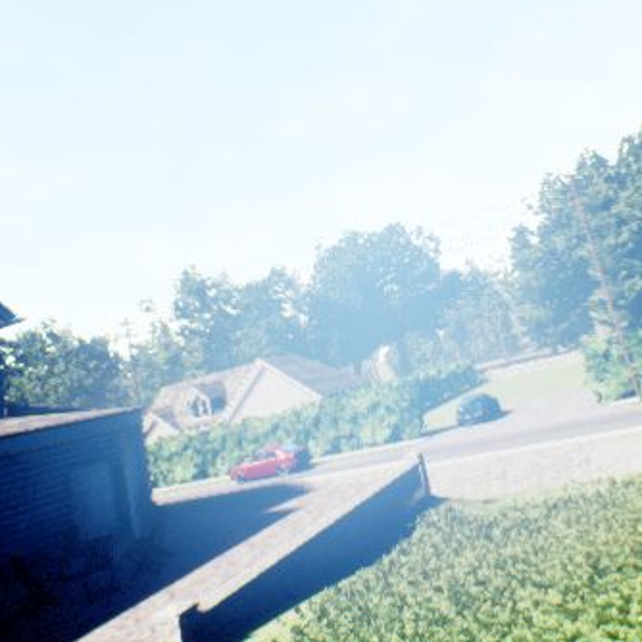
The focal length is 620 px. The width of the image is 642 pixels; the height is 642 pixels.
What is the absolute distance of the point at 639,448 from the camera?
57.5 feet

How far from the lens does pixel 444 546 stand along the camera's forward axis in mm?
12563

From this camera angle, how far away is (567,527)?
1204 centimetres

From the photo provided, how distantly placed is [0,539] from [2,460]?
2005mm

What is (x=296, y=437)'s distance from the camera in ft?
135

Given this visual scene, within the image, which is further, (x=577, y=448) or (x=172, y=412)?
(x=172, y=412)

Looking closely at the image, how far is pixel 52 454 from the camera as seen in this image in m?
19.9

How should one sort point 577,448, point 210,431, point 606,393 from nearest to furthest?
point 577,448 < point 606,393 < point 210,431

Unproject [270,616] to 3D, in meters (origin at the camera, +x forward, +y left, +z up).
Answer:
(10.65, 0.74, -4.59)

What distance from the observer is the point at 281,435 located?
137ft

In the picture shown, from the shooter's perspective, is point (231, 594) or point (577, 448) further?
point (577, 448)

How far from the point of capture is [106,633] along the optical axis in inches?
427

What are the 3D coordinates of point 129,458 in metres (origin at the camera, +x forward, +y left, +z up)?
(16.11, 4.58, -3.22)

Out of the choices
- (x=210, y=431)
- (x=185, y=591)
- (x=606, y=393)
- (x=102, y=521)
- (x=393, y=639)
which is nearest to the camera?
(x=393, y=639)

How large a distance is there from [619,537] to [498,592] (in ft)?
9.80

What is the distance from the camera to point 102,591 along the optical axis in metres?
13.8

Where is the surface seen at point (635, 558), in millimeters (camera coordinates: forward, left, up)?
(8558, -4303, -3159)

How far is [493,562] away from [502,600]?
2.10m

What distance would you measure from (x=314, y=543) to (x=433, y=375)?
55066mm

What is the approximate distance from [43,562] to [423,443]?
21.1 m

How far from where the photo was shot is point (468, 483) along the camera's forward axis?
19.9 m

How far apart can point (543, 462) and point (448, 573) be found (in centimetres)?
990

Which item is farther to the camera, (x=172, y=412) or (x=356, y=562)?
(x=172, y=412)
